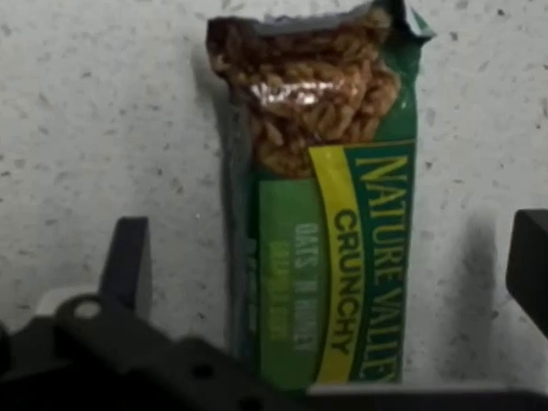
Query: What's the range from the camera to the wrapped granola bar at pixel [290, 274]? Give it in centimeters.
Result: It's roughly 16.5 centimeters from the lens.
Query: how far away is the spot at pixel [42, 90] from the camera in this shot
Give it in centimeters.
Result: The camera is 16.2 centimeters from the spot at pixel [42, 90].
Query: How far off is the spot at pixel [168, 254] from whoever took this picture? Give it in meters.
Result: Roughly 0.182 meters.
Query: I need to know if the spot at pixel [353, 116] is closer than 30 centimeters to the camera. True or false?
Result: true
